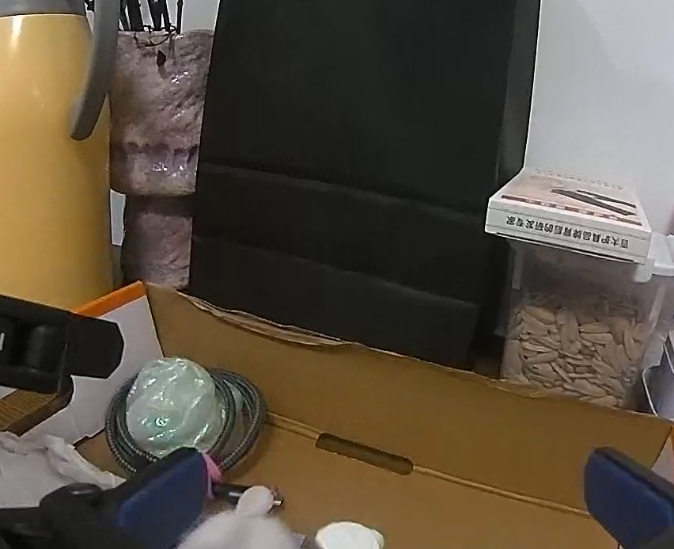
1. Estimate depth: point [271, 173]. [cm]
46.2 cm
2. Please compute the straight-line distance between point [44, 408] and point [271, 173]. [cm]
25.2 cm
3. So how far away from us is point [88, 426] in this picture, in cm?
31.8 cm
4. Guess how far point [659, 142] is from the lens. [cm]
42.1 cm
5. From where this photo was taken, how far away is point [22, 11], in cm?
35.5 cm
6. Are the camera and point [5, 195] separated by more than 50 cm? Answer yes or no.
No
